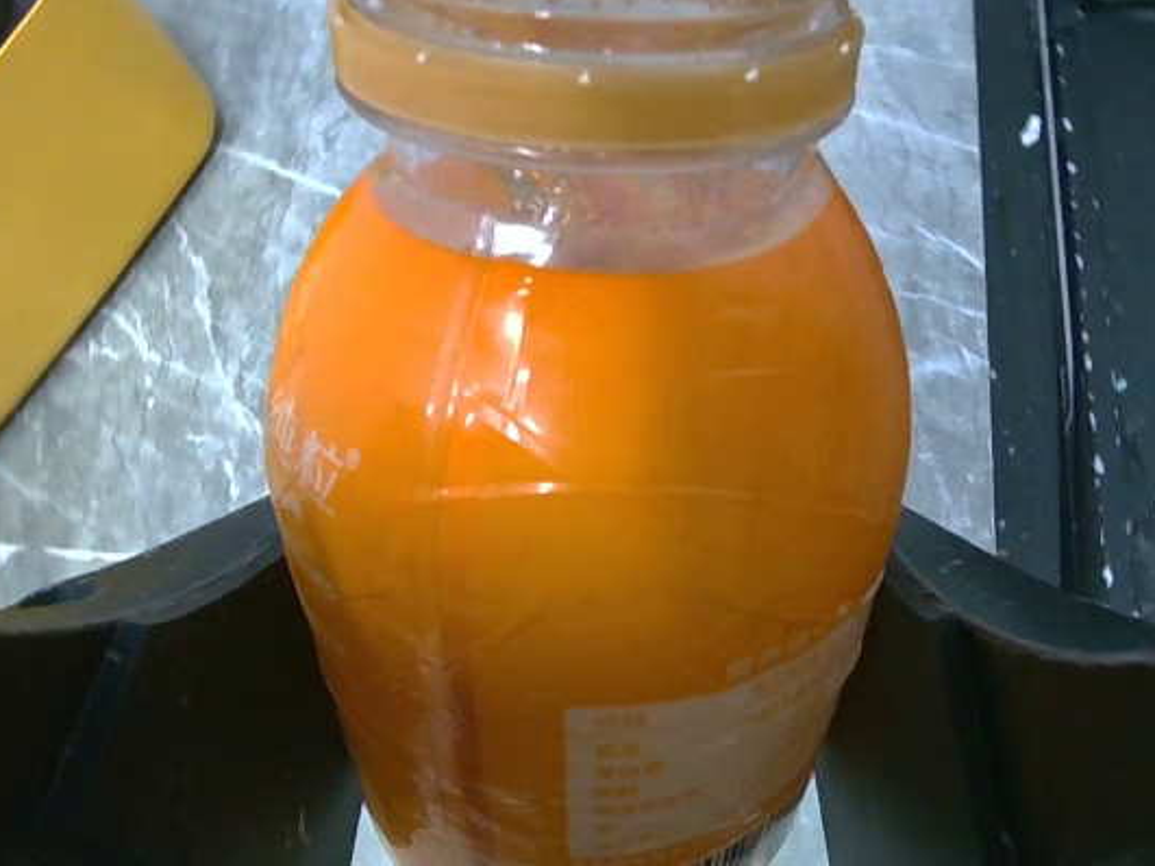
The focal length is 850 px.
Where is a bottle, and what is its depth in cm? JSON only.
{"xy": [588, 397], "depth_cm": 6.1}
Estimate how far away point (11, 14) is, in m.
0.345
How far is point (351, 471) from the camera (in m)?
0.065
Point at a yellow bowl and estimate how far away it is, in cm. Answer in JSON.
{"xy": [77, 138], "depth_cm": 34.9}
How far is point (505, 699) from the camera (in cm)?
6.8
